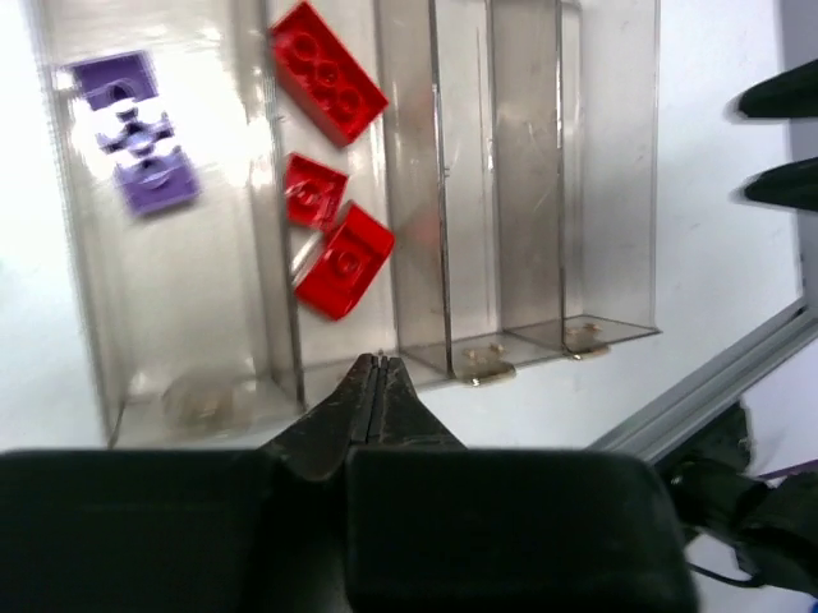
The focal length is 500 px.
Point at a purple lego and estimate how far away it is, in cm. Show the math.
Pixel: (134, 130)
Opposite edges: (100, 146), (166, 118)
Span in the image = √((166 − 100)² + (146 − 118)²) = 72 px
Physical span ≈ 3.0 cm
Distance = focal length × physical span / span in the image = 500 × 3.0 / 72 = 20.8 cm
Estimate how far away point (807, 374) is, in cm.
54.3
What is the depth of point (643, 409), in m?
0.433
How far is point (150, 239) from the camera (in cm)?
24.6
